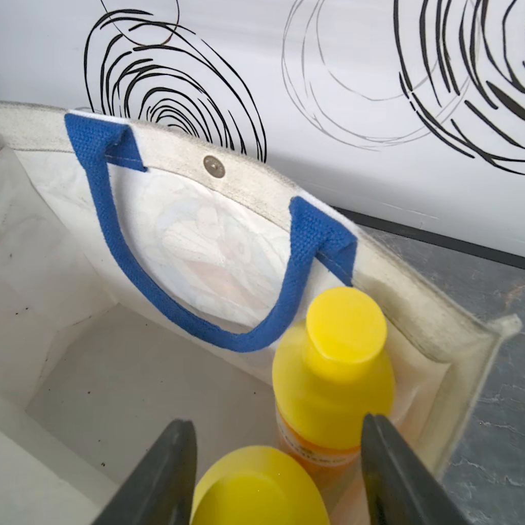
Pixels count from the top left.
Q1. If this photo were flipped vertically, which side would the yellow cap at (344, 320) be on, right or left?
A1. Right

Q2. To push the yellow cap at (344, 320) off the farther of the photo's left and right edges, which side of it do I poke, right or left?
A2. Right

